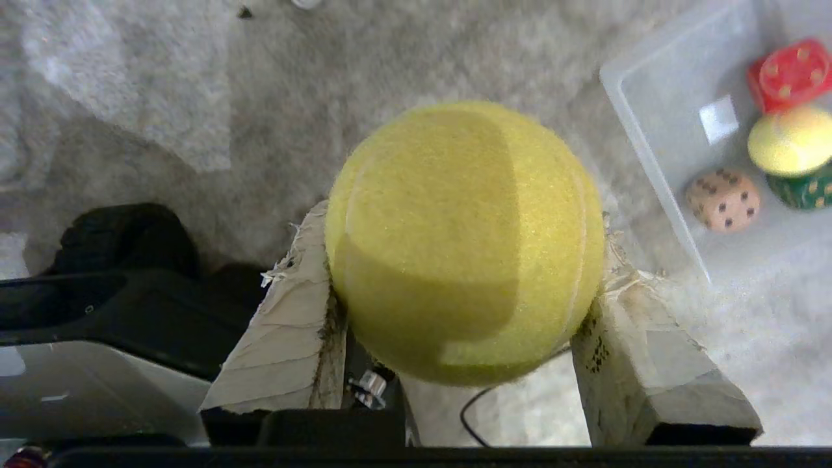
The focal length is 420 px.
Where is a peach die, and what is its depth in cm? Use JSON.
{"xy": [723, 199], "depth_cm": 41.7}
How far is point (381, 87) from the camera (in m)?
0.416
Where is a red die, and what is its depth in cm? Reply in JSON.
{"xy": [790, 73], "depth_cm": 35.6}
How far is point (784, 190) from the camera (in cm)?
42.9
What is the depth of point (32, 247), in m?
0.517
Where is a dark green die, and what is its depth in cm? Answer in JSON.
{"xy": [803, 190], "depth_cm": 41.3}
